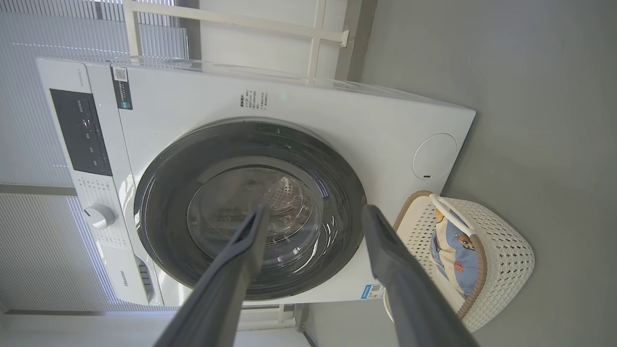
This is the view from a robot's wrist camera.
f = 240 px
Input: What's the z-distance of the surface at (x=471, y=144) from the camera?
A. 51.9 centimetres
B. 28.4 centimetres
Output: A
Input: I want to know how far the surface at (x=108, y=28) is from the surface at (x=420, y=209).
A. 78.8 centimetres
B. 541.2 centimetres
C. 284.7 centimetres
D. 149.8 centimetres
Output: D
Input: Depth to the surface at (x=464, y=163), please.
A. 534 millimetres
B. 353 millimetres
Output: A
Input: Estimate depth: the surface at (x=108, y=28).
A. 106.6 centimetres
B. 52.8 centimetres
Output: A
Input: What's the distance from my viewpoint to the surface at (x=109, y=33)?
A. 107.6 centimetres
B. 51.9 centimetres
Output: A
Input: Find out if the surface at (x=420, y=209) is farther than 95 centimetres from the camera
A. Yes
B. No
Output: B
